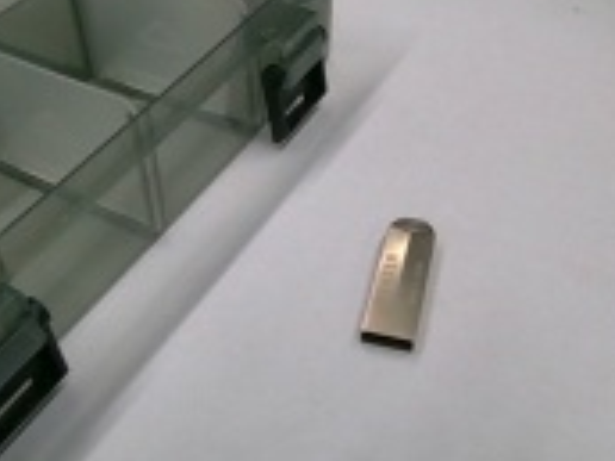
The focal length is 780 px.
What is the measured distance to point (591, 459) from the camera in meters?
0.160

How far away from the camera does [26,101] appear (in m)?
0.192

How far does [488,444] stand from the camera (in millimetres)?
162

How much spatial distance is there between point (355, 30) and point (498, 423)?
0.516ft

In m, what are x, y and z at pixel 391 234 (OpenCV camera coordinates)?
(0.021, 0.001, 0.199)

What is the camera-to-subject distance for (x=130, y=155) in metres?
0.174

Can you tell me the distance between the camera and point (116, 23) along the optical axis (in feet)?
0.752

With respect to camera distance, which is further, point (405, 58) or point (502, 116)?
point (405, 58)

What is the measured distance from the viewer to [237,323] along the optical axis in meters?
0.183

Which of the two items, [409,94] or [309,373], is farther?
[409,94]

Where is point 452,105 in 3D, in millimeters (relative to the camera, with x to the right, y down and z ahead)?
(44, -39, 244)

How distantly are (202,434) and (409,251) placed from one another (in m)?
0.068

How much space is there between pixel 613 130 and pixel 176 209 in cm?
13.1

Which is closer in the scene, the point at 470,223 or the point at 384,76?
the point at 470,223

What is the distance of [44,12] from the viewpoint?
221 mm

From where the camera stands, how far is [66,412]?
16.6 cm
